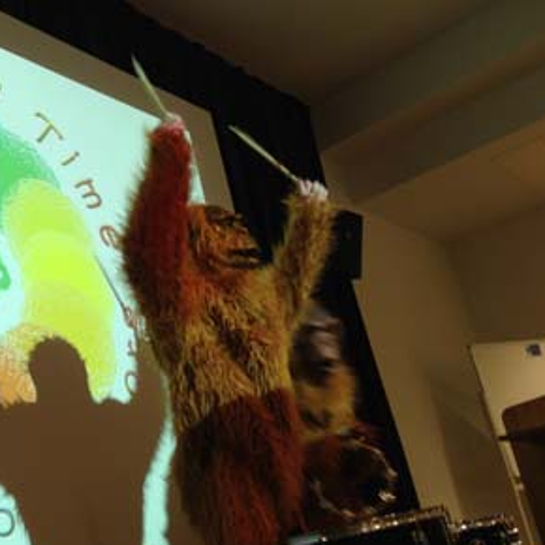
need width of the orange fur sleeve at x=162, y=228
0.18 m
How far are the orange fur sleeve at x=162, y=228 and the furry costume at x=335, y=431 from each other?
0.93 m
